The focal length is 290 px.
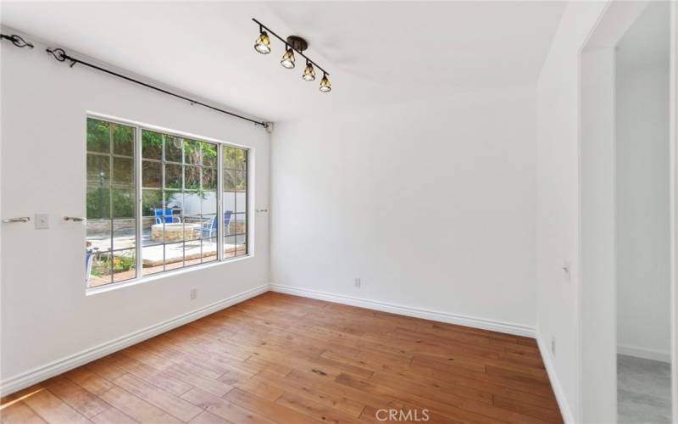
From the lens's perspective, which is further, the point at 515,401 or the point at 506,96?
the point at 506,96

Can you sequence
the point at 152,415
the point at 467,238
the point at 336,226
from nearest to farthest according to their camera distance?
the point at 152,415 → the point at 467,238 → the point at 336,226

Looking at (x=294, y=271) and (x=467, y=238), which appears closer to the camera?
(x=467, y=238)

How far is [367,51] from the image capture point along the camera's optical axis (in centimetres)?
230

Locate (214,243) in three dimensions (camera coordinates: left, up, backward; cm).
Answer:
(164, -42, -379)

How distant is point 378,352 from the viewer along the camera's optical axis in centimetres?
264

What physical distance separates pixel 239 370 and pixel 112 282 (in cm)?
153

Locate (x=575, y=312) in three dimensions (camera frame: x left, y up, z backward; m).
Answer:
(-1.29, -0.55, -1.57)

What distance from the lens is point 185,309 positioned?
10.6 ft

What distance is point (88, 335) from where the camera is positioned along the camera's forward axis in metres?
2.44

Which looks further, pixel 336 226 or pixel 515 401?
pixel 336 226

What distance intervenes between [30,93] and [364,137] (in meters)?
3.04

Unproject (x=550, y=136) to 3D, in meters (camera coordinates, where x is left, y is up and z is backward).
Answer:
(-1.66, 0.59, -2.25)

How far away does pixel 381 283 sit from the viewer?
3.63m

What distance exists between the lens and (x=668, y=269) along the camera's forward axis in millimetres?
2520

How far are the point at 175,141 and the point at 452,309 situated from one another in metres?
3.70

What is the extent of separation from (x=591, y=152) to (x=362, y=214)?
98.1 inches

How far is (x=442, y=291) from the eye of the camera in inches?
130

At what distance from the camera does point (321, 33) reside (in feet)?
6.79

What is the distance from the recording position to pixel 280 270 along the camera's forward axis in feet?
14.3

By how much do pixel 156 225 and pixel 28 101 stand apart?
4.65 ft

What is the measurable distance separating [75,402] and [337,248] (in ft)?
9.06

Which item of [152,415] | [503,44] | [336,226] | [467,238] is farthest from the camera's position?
[336,226]
